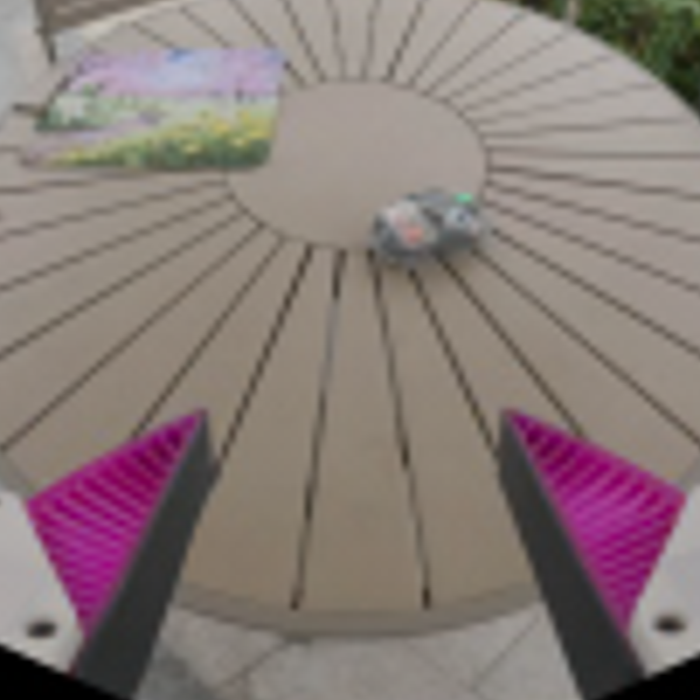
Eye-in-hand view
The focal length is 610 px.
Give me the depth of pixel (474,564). 0.353 meters
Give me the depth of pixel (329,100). 0.601 meters
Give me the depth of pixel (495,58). 0.661 meters
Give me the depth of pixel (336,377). 0.427 meters
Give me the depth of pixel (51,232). 0.487 meters
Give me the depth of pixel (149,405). 0.408 meters
